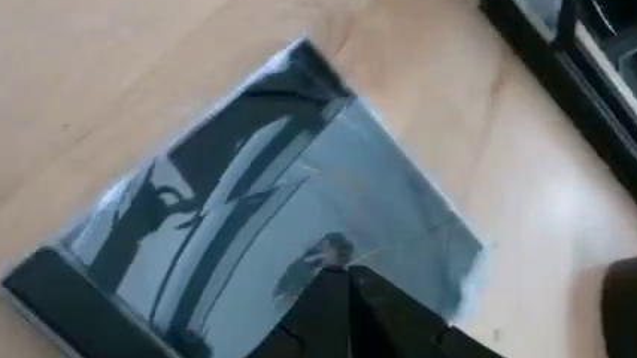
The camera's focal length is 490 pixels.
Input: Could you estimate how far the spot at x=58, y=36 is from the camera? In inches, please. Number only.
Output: 5.4
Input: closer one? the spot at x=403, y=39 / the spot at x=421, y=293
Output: spot at x=421, y=293
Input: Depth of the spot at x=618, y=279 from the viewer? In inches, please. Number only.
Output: 11.8
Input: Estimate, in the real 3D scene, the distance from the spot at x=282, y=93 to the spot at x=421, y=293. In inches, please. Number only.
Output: 3.7
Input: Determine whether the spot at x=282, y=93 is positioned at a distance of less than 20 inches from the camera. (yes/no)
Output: Yes
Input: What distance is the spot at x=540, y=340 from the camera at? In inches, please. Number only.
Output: 9.2
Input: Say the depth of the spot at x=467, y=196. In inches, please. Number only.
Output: 9.5
